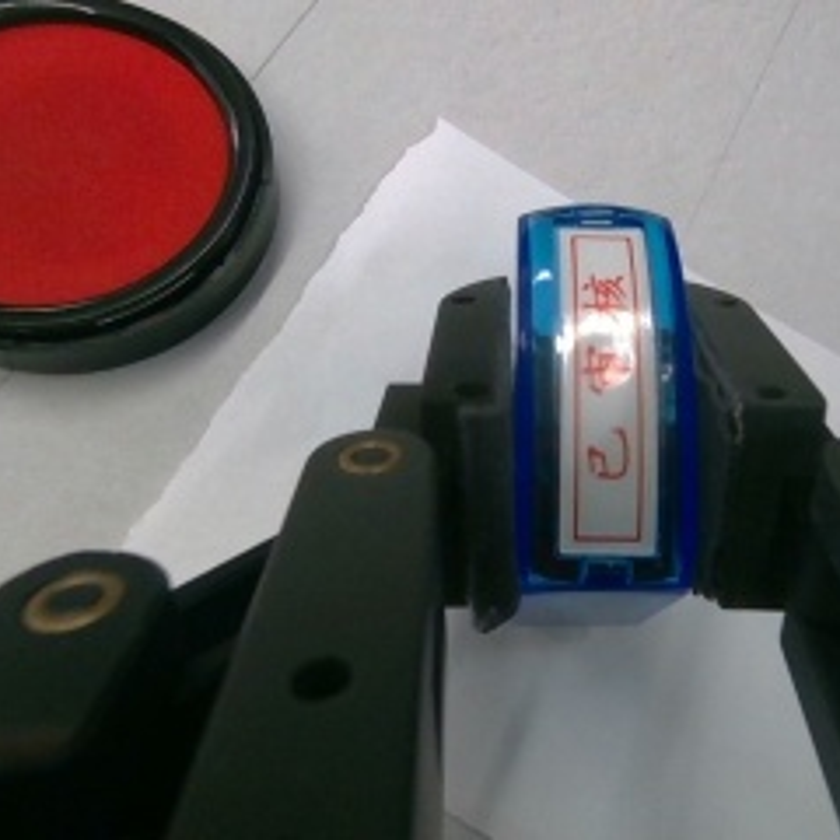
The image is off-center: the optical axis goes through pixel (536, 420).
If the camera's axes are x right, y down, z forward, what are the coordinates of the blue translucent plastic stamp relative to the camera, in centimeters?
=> (0.7, -0.5, 7.8)
